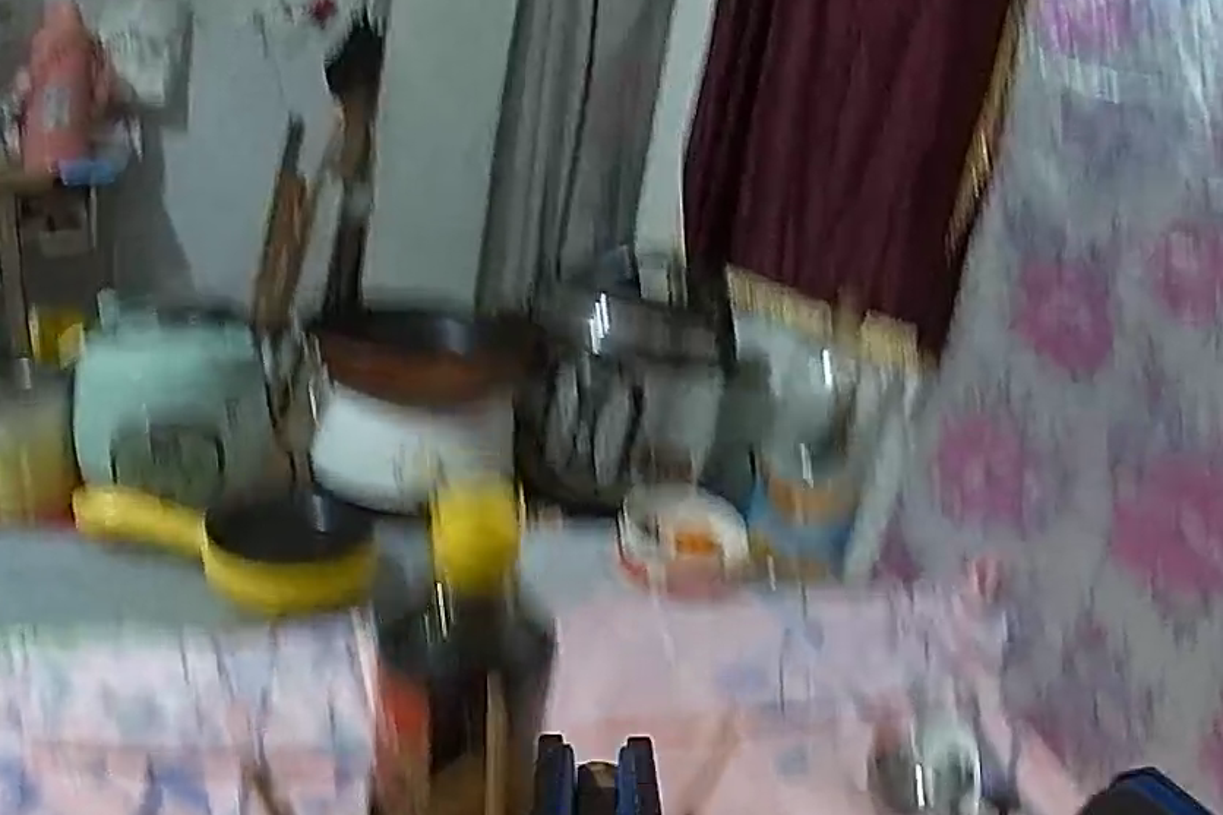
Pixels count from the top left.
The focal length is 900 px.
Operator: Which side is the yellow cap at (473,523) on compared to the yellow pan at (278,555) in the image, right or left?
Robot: right
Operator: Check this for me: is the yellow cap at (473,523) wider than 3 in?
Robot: no
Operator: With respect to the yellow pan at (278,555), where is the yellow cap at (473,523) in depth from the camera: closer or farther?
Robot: closer
